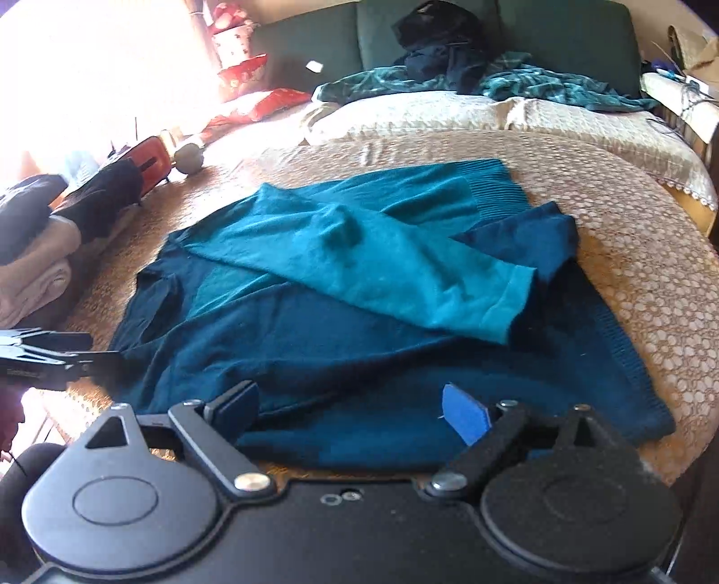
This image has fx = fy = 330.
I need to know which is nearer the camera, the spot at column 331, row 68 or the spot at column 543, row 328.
spot at column 543, row 328

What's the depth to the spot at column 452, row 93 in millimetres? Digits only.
954

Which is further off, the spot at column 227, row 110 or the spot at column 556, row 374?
spot at column 227, row 110

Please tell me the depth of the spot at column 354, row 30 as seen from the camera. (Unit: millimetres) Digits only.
1115

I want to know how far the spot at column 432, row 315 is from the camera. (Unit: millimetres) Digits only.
251

